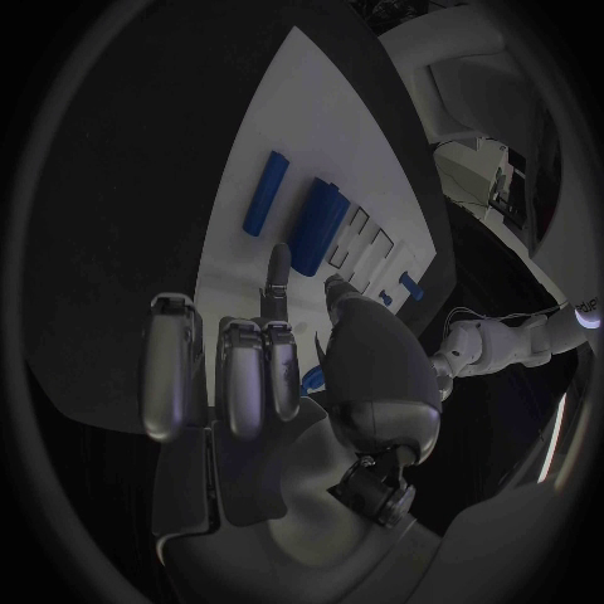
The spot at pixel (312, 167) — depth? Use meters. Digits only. 0.124
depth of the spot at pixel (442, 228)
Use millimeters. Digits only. 260
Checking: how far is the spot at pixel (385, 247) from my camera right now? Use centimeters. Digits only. 18.2
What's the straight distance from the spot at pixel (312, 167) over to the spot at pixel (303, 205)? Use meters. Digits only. 0.028
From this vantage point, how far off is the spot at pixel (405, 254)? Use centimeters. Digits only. 23.0
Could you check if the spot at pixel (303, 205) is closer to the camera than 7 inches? Yes.
